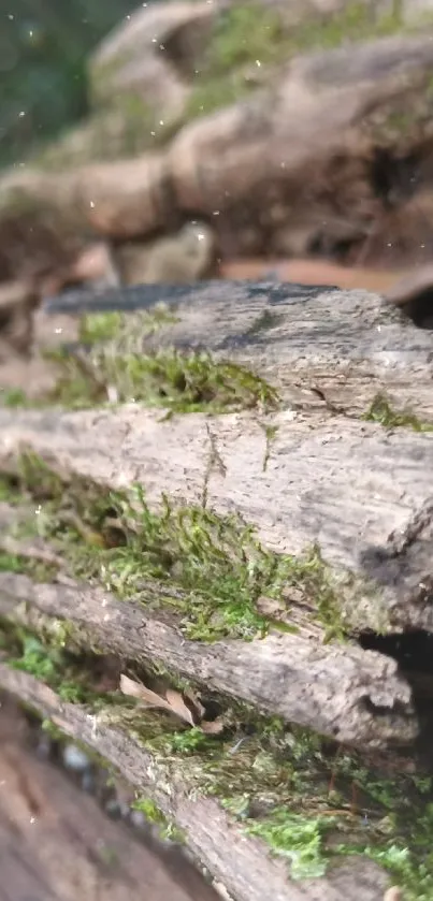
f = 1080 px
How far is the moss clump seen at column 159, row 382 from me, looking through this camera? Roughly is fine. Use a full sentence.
The distance between the lens and the moss clump seen at column 159, row 382 is 0.35 m.

